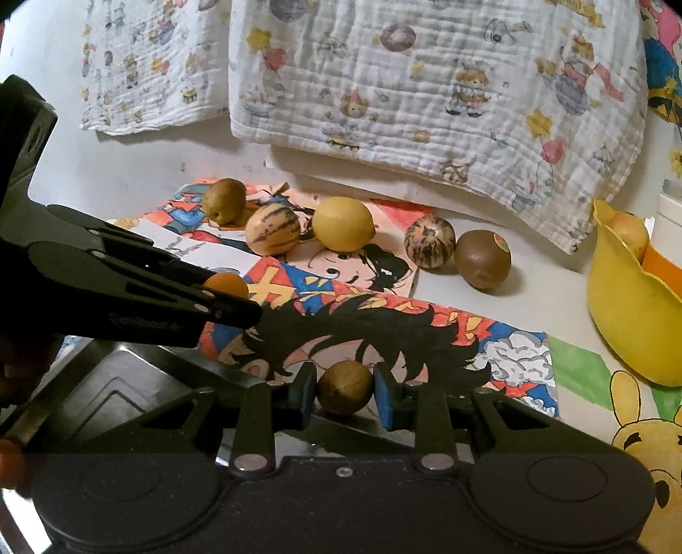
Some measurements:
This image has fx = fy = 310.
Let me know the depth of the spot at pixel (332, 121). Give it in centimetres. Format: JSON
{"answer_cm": 31.2}

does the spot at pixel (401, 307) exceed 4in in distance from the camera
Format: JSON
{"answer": true}

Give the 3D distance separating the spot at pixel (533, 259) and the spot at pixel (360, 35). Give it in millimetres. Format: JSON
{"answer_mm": 318}

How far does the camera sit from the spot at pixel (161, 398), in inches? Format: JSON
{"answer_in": 6.8}

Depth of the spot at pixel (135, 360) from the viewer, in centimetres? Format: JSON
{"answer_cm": 19.1}

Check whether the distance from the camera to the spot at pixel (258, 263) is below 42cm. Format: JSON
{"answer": true}

